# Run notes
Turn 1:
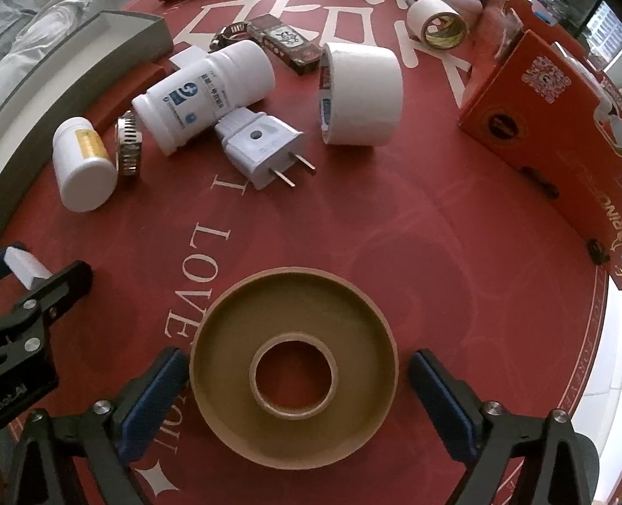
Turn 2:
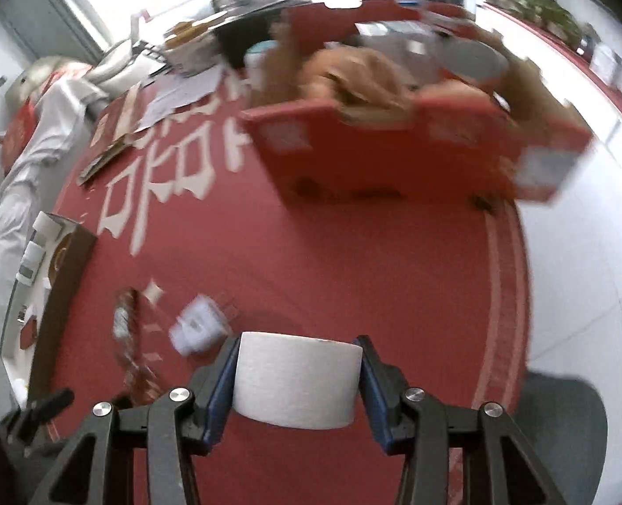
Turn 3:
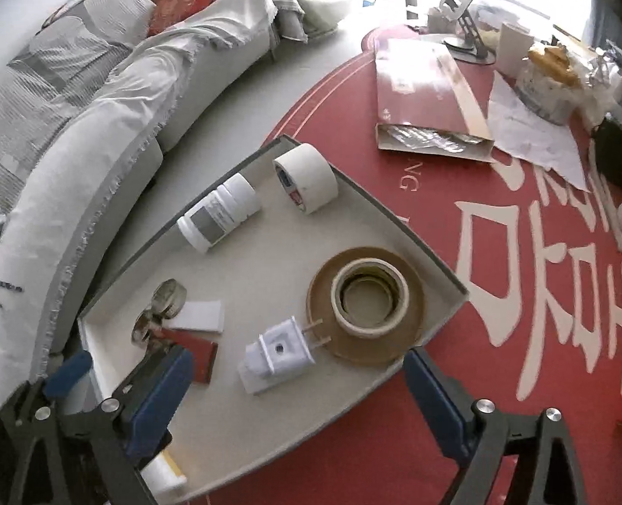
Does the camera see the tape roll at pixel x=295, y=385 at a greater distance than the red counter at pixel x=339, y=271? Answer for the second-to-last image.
no
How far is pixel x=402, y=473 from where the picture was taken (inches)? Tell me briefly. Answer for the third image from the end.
Estimated at 3.8 inches.
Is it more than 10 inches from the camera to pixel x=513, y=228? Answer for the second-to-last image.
no
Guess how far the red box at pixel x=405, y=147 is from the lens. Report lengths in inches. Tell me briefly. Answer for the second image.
About 6.0 inches.
